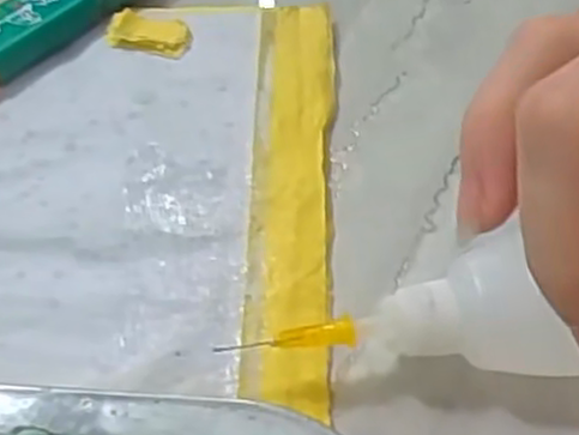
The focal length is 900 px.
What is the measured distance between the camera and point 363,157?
246 mm

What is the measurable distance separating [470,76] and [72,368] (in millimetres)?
140

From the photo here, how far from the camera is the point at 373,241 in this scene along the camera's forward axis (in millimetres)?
229

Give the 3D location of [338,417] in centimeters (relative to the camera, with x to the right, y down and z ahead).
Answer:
(1.1, 4.5, 20.1)

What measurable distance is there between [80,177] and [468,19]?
128mm

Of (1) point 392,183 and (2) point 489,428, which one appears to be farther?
(1) point 392,183

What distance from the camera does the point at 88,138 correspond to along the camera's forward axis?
0.241 m

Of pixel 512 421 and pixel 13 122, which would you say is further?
pixel 13 122

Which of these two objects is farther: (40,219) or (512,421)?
(40,219)

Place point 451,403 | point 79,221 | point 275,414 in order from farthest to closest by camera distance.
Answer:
point 79,221
point 451,403
point 275,414

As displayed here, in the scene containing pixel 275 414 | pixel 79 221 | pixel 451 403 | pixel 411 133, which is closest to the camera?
pixel 275 414

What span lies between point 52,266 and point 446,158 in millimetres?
108

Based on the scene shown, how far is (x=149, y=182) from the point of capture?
233 mm

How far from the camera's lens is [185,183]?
0.768 feet

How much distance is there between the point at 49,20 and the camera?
25.7 cm

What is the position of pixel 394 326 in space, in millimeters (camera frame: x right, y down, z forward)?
(23, 24, 198)

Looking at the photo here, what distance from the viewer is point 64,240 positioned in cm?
22.3

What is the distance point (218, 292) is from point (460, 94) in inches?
3.73

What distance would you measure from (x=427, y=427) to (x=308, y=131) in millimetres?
88

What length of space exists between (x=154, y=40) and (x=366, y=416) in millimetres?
128

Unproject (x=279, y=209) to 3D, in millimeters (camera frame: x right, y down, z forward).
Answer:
(-2, -2, 230)

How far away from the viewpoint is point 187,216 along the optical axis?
0.228 meters

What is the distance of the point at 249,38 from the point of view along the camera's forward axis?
26.6cm
